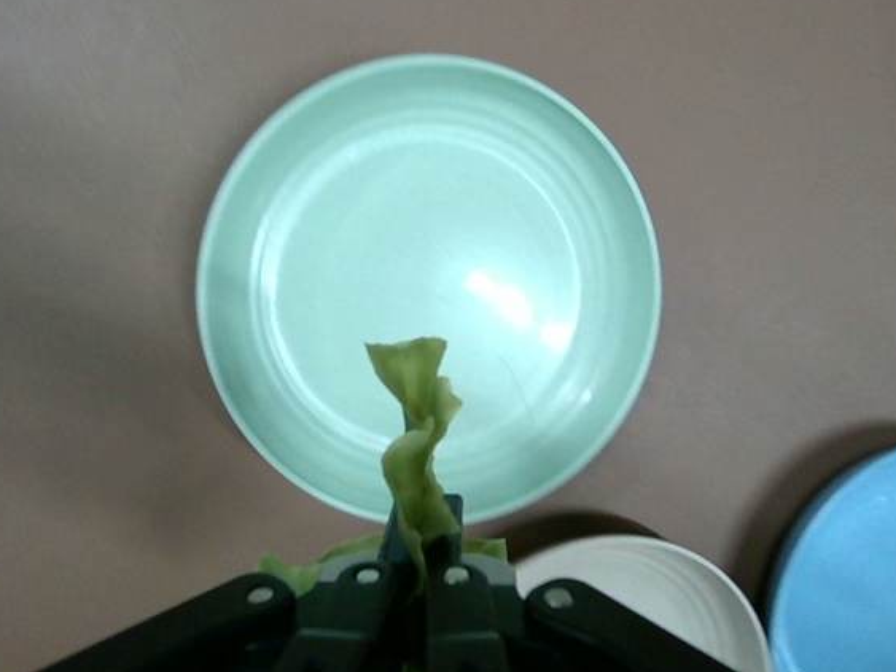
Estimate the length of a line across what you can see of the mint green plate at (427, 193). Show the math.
Physical size ≈ 19.6 cm
Opposite edges: (198, 283), (659, 291)
Size in pixels = √((659 − 198)² + (291 − 283)²) = 461 px
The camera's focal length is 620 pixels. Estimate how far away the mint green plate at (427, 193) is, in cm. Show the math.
Distance from the camera = focal length × physical size / size in pixels = 620 × 19.6 / 461 = 26.4 cm
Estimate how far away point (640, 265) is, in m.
0.282
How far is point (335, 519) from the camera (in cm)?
28.5
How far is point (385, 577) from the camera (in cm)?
11.7
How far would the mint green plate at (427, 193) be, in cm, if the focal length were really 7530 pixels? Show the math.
Distance from the camera = focal length × physical size / size in pixels = 7530 × 19.6 / 461 = 320.1 cm
